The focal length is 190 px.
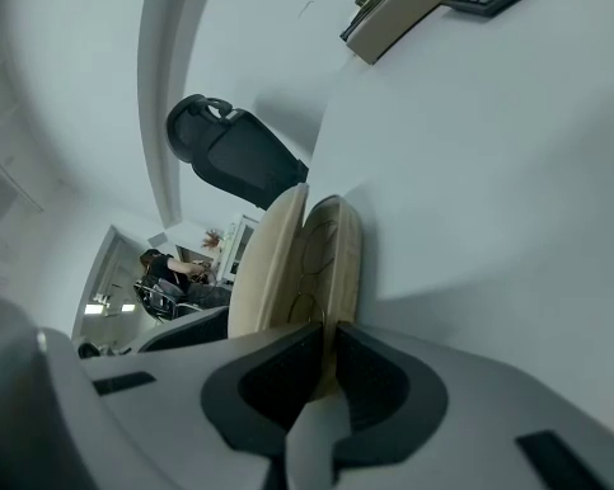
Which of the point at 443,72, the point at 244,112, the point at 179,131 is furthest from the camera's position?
the point at 244,112

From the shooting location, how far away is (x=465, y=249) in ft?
0.242

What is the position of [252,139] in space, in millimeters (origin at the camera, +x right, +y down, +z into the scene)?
(-219, -400, 670)

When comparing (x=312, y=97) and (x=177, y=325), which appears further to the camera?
(x=312, y=97)

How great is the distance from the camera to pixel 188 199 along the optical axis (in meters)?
1.614

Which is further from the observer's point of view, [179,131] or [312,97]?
[312,97]

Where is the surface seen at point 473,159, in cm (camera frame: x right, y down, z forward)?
(9.3, -4.8, 7.8)

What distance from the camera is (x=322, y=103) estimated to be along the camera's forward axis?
0.673 meters

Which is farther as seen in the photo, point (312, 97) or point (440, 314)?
point (312, 97)

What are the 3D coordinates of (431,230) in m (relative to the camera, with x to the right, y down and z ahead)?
(0.070, -0.007, 0.094)

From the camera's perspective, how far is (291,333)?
0.097 m

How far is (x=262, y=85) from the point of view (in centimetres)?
64.4

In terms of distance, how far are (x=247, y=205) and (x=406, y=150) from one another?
5.039ft

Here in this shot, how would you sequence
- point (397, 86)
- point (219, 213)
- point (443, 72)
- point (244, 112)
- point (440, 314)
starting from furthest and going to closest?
point (219, 213) → point (244, 112) → point (397, 86) → point (443, 72) → point (440, 314)

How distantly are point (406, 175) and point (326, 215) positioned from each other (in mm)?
68

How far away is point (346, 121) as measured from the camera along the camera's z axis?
274 mm

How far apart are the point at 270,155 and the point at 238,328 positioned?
760 mm

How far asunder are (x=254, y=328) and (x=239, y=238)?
1.622m

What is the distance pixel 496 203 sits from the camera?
64mm

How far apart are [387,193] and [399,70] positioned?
205mm

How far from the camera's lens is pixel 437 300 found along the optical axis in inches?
3.15

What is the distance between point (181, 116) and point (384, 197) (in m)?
0.673

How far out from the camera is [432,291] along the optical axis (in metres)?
0.084
